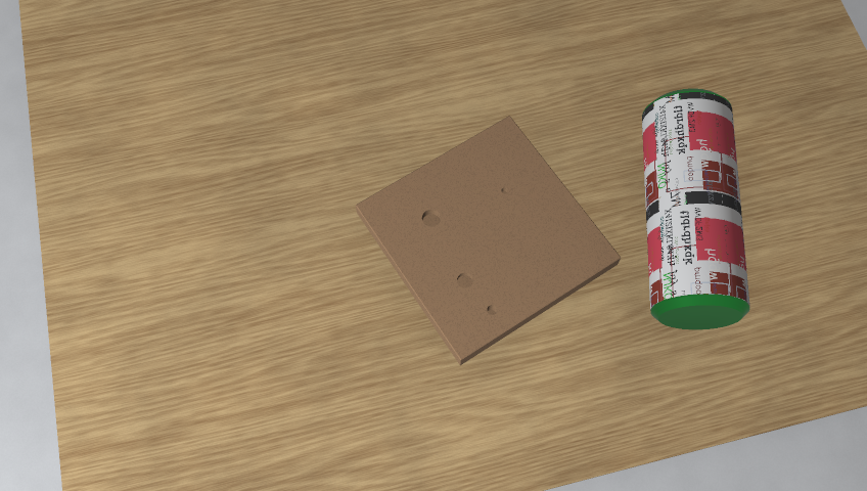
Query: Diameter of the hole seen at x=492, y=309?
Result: 6 mm
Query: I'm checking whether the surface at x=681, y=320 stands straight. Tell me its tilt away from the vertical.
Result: 0 degrees
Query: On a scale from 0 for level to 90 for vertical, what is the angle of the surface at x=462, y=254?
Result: 0 degrees
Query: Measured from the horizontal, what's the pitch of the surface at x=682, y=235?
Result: 30 degrees
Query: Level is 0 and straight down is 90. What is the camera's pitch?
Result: 68 degrees
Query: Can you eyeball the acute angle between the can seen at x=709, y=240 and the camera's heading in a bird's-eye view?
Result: 3 degrees
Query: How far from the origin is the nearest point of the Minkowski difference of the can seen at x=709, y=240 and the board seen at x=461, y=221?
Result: 16 mm
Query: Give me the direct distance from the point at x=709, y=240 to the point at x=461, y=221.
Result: 142 mm
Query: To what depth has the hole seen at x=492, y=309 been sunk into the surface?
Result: 9 mm
